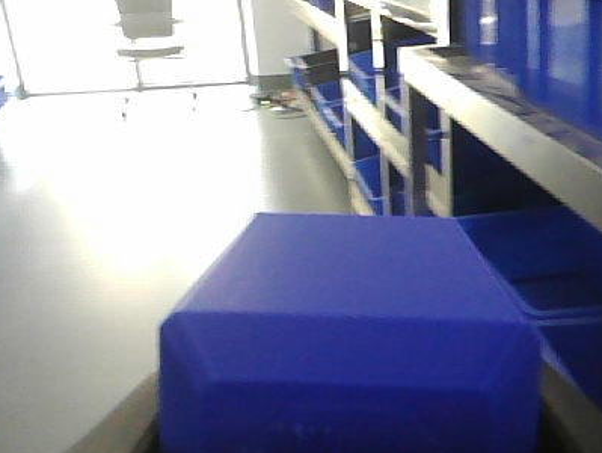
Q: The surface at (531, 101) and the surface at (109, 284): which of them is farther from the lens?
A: The surface at (109, 284)
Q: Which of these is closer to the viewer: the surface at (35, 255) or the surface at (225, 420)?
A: The surface at (225, 420)
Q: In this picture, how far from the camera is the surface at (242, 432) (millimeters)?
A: 87 mm
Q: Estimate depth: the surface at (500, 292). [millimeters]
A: 101 mm
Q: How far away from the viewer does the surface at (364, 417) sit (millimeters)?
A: 85 mm
